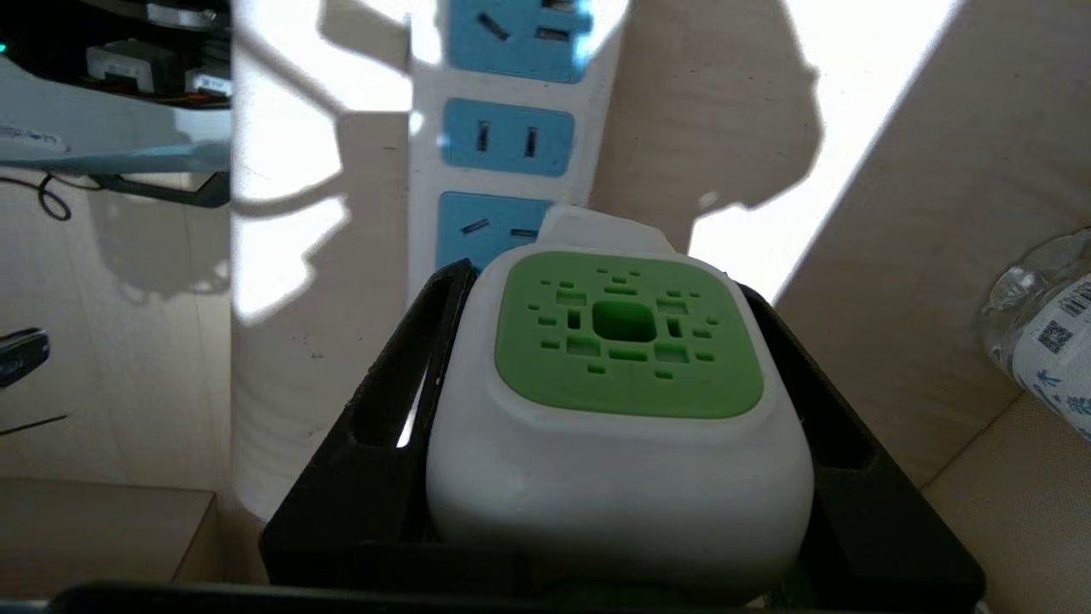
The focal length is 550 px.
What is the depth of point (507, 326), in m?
0.08
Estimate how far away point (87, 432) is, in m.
1.20
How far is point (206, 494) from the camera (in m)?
1.31
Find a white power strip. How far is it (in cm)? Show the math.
Pixel: (445, 82)
Endpoints: (410, 149), (598, 152)
Size in pixels = sqrt((598 - 410)**2 + (152 - 149)**2) = 188 px
Physical size ~ 5.2 cm
Distance = focal length * physical size / size in pixels = 550 * 5.2 / 188 = 15.2 cm
